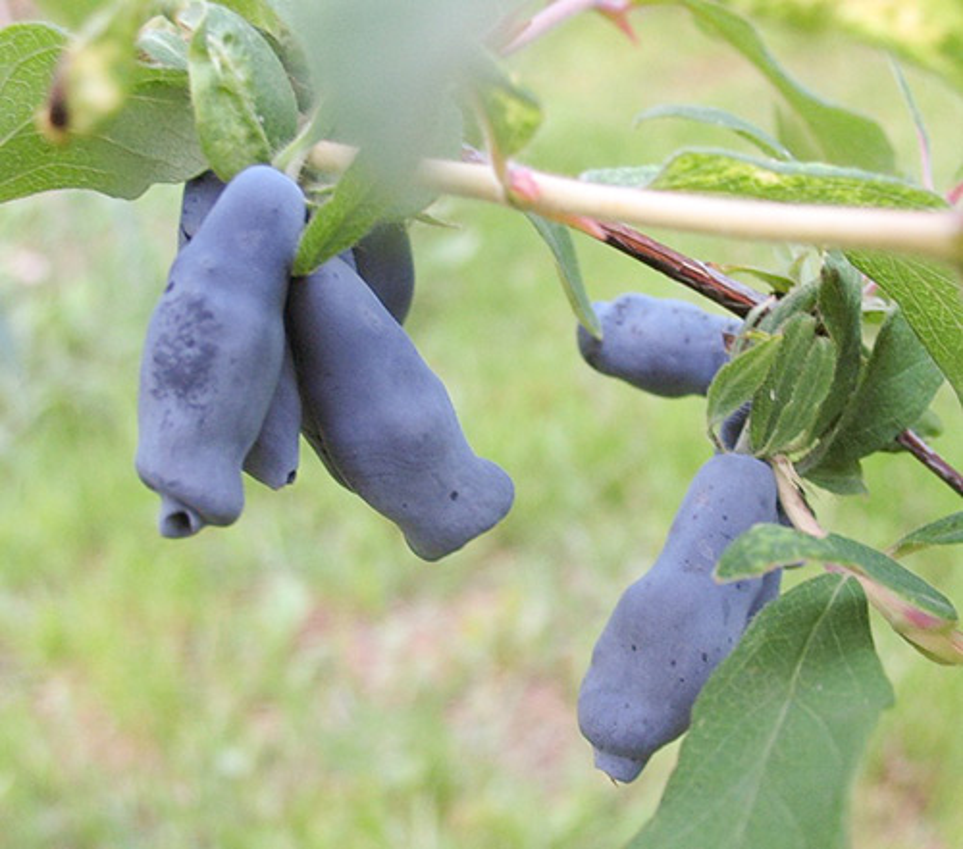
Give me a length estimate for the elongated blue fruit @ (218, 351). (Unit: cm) 2.6 cm
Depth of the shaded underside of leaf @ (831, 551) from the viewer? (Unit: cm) 15.0 cm
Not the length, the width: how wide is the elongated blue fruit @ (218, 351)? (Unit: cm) 0.9 cm
